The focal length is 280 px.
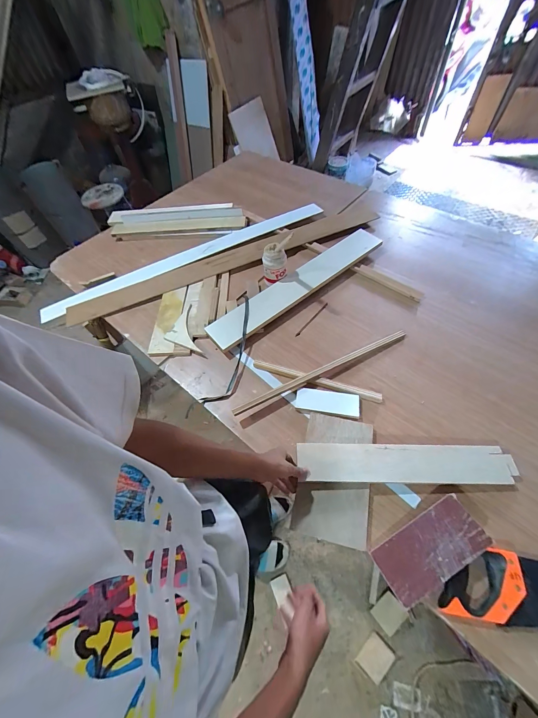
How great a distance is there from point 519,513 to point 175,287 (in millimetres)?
1095

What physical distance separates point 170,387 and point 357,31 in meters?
2.363

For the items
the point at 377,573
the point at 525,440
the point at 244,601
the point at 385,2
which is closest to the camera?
the point at 244,601

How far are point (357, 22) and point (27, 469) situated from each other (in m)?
2.562

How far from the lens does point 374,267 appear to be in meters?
0.978

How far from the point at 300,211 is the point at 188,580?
1.203 m

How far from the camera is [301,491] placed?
608mm

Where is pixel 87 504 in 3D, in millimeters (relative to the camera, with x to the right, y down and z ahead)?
(-146, 117, 225)

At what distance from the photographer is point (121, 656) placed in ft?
0.688

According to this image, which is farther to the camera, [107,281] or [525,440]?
[107,281]

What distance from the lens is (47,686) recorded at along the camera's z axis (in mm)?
160

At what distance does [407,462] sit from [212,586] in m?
0.457

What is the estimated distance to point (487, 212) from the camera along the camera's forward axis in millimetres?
2180

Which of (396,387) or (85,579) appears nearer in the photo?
(85,579)

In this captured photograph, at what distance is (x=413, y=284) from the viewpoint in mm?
929

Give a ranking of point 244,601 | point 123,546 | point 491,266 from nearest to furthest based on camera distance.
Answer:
point 123,546
point 244,601
point 491,266

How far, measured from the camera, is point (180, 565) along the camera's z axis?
29.8 centimetres

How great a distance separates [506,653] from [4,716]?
2.298 feet

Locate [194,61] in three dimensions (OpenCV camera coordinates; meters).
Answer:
(-0.412, -1.647, 1.542)

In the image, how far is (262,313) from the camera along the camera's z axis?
0.869 m

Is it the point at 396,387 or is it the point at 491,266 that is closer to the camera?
the point at 396,387

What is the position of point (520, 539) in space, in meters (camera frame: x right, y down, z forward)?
(0.494, 0.353, 0.546)

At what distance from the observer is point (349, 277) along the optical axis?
965 millimetres
